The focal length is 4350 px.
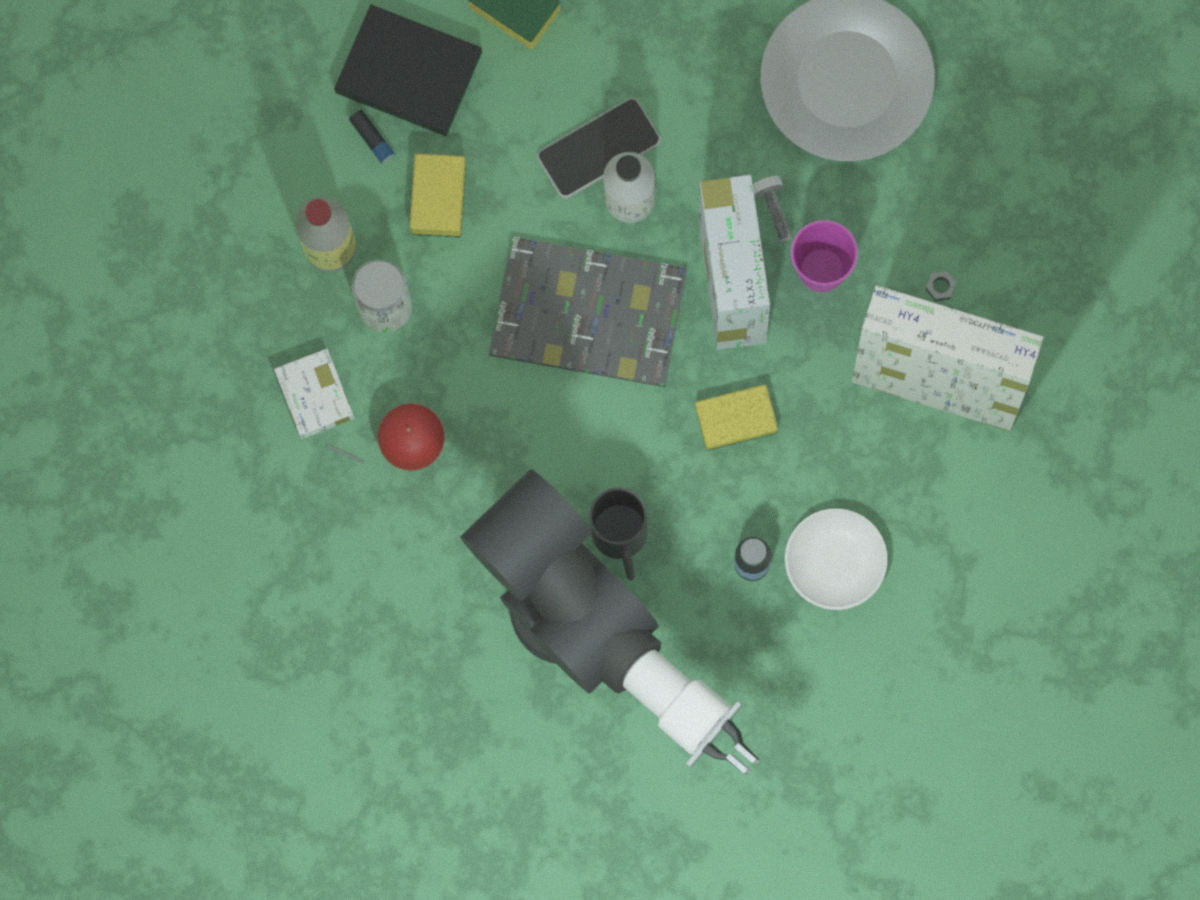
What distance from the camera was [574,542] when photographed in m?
4.919

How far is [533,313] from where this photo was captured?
531.7 cm

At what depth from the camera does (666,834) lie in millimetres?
5208

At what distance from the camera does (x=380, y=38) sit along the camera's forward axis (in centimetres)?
536.9

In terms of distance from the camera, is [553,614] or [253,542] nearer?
[553,614]

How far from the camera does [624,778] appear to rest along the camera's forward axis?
522.1 cm

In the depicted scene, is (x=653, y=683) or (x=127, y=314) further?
(x=127, y=314)

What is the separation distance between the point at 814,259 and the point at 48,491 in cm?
97.7

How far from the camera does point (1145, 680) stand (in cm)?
523.1

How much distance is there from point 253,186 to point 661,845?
0.955 meters

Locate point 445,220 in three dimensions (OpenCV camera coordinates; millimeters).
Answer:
(-189, -280, 5313)

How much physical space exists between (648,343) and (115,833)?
0.875 m

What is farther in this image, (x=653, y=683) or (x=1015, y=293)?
(x=1015, y=293)

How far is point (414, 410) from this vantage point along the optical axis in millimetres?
5240

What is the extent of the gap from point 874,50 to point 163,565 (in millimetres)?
1080

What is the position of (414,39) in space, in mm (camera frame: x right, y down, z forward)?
(-229, -506, 5368)

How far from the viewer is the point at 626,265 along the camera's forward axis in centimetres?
532.6
